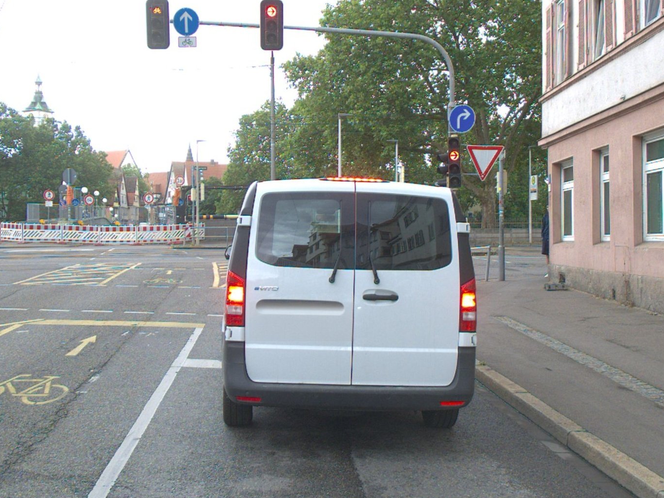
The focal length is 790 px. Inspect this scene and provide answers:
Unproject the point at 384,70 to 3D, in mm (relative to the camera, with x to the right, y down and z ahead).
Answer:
(2796, -9001, 41635)

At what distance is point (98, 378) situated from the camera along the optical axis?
26.1ft

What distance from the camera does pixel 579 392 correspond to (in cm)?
731

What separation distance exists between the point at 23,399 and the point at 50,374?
3.91 feet

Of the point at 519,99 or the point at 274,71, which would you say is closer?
the point at 274,71

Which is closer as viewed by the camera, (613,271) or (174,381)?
(174,381)

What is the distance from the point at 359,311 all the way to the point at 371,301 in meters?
0.11

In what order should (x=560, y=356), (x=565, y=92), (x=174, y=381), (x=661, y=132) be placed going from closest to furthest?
1. (x=174, y=381)
2. (x=560, y=356)
3. (x=661, y=132)
4. (x=565, y=92)

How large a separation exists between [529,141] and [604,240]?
117 feet

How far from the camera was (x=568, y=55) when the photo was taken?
1747 centimetres

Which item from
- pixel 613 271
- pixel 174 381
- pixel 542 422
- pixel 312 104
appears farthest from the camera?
pixel 312 104

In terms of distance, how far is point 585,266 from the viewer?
55.9 feet

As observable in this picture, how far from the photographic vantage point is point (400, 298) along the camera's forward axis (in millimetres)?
5373

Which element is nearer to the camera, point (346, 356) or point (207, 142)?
point (346, 356)

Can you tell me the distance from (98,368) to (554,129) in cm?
1375

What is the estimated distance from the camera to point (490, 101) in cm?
4415

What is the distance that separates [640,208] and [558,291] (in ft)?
11.0

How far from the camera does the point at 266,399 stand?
5439 mm

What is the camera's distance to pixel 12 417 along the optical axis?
6322mm

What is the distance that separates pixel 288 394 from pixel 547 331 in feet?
23.2

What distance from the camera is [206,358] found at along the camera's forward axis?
9.23 m

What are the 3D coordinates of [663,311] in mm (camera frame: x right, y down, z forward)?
(5425, 979, 13097)

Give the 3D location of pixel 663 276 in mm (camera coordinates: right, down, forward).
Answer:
(5433, 429, 13105)
